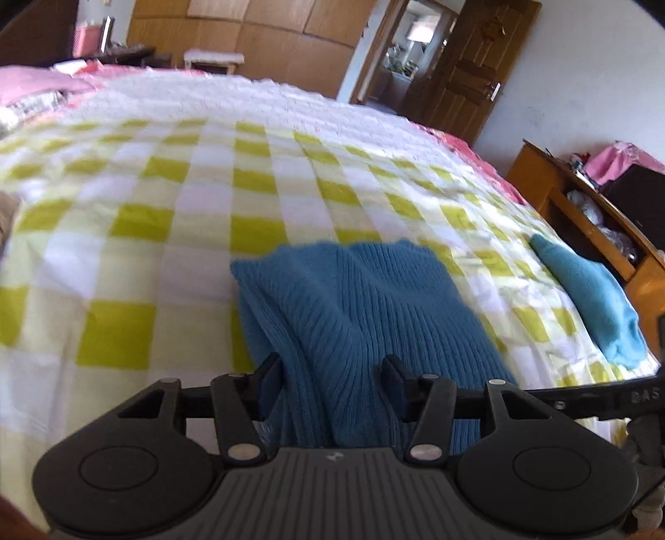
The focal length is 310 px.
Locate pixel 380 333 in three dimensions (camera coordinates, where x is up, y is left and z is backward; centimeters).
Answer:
(-2.3, -2.4, -15.6)

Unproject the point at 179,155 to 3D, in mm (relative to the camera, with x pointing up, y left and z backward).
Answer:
(174, 201, -340)

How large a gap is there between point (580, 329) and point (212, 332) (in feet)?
1.699

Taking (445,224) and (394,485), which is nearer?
(394,485)

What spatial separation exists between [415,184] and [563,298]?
1.138ft

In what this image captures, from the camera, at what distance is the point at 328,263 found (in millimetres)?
188

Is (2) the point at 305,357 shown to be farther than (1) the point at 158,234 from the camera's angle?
No

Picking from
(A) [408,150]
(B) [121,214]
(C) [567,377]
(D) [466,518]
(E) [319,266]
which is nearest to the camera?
(D) [466,518]

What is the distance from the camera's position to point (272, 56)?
1.659m

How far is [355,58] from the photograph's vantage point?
190.6cm

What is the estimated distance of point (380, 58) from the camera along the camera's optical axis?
10.510 ft

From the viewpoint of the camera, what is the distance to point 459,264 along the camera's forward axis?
1.249 ft

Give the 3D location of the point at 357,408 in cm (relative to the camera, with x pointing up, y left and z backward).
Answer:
(-5.4, -1.1, -13.3)

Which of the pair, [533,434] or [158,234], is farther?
[158,234]

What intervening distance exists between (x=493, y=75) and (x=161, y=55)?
8.046ft

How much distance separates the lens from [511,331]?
1.055ft

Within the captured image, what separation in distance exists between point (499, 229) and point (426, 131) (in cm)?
92.4

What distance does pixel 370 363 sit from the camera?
142 mm

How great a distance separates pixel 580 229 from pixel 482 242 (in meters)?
1.108

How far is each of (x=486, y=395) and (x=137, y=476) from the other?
0.095 m

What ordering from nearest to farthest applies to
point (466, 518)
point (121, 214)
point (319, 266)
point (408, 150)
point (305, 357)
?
1. point (466, 518)
2. point (305, 357)
3. point (319, 266)
4. point (121, 214)
5. point (408, 150)

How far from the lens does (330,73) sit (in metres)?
1.864

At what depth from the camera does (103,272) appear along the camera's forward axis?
0.191m
